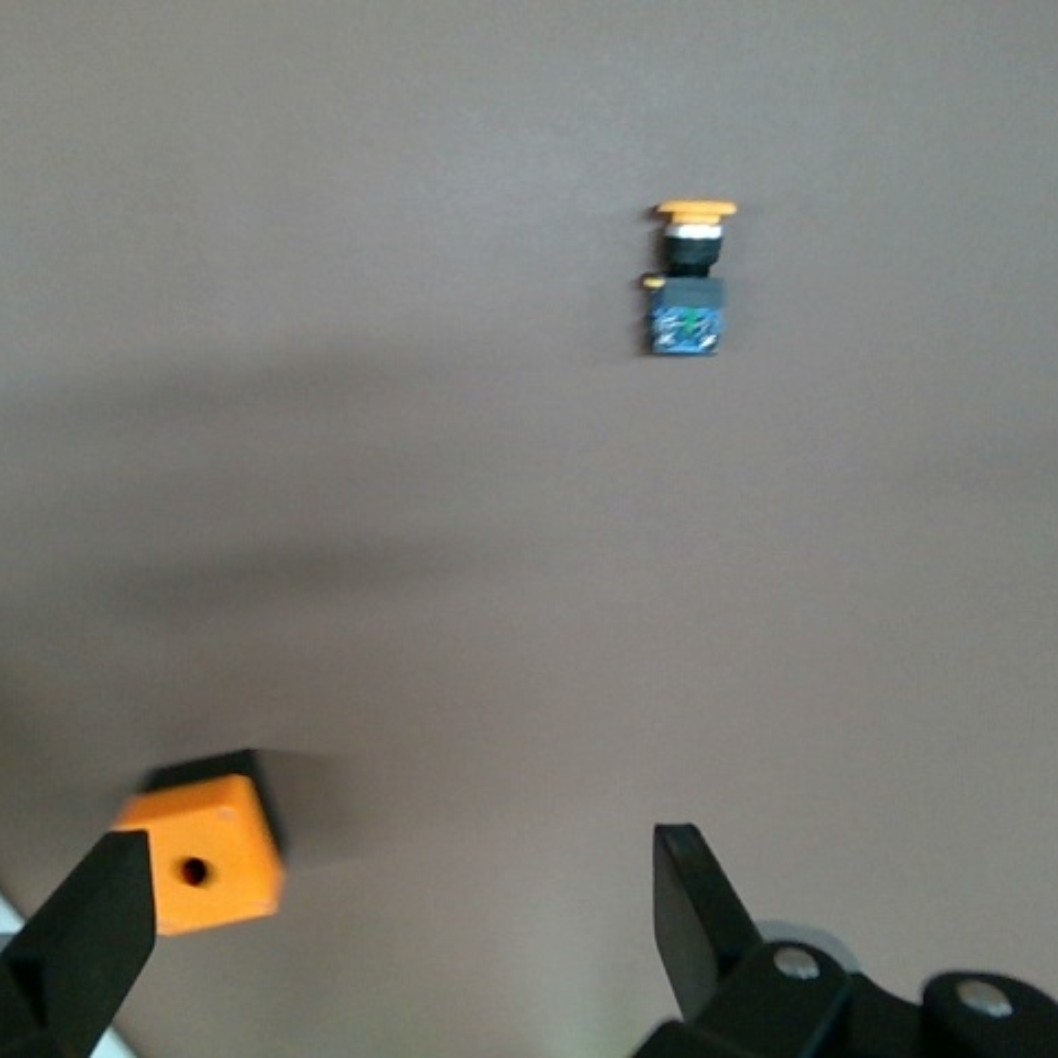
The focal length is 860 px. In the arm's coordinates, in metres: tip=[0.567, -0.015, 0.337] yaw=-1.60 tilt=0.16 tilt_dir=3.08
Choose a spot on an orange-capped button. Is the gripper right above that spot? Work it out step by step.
Orange-capped button: at (691, 278)
Going straight down, the gripper lands at: (437, 474)
Gap right in the picture ≈ 0.133 m
Gap up in the picture ≈ 0.107 m
Picture right, in the arm's axes = (cos(yaw), sin(yaw)) = (cos(-1.60), sin(-1.60)) = (-0.029, -1.000)
Picture up, in the arm's axes = (-sin(yaw), cos(yaw)) = (1.000, -0.029)
Move = gap right × picture right + gap up × picture up = 0.133 × (-0.029, -1.000) + 0.107 × (1.000, -0.029) = (0.103, -0.136) m
New position = tip + move = (0.567, -0.015) + (0.103, -0.136) = (0.670, -0.151) m
Distance to move = √(0.103² + (-0.136)²) = 0.171 m
Lined up (within 0.02 m)? 0.171 ≥ 0.02, so no
